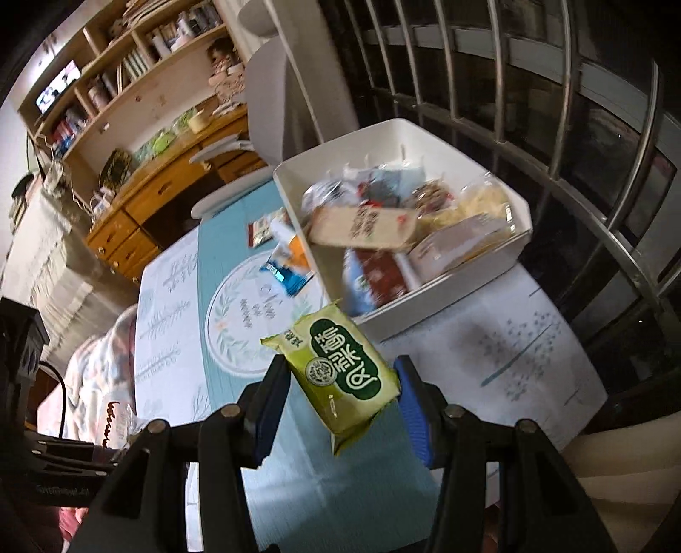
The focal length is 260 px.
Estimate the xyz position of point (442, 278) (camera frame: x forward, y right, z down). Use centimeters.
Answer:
(21.1, 8.7, -1.2)

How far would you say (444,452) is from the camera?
6.4 centimetres

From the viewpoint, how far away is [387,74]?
18.88 inches

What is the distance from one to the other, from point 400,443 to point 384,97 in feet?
2.541

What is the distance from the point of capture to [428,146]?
354 millimetres

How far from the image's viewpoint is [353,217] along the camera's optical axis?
0.941 ft

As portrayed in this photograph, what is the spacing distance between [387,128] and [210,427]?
48.2cm

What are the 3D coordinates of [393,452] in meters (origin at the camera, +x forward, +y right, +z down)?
(0.226, 0.053, 0.163)

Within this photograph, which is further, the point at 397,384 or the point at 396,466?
the point at 396,466

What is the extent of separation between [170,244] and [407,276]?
56.74 inches

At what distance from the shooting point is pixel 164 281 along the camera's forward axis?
0.473 m

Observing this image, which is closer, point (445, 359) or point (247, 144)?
point (445, 359)

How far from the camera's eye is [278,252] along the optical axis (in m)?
0.367

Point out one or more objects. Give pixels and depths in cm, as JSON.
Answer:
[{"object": "white rectangular plastic bin", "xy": [433, 293], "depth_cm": 22.5}]

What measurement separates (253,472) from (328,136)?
0.705 metres

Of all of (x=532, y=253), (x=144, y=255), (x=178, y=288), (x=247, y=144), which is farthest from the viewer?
(x=144, y=255)

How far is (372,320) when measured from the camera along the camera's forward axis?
0.719 ft

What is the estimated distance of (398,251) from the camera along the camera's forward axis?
25.8 centimetres
